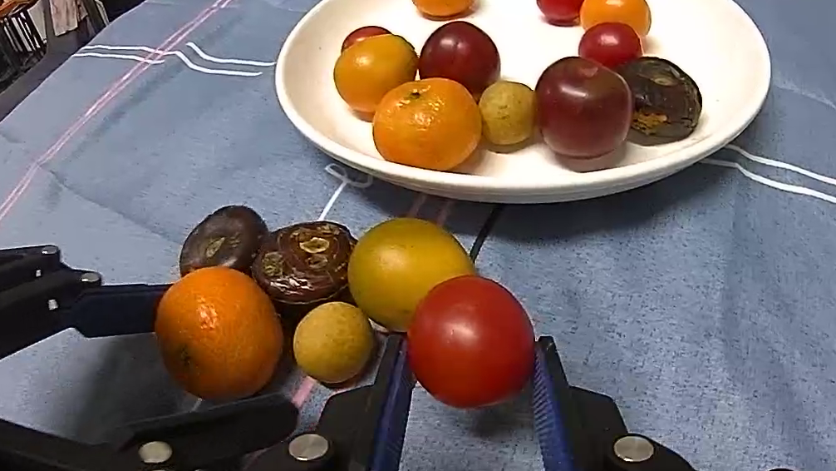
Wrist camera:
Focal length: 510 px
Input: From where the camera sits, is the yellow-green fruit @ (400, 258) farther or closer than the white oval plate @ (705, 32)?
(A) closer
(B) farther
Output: (A) closer
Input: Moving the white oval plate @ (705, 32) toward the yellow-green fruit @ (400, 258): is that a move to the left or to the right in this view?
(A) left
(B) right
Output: (A) left
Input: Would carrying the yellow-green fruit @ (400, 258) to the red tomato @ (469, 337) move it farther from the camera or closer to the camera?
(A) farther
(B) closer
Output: (B) closer
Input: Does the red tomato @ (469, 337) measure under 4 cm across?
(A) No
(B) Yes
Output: (B) Yes
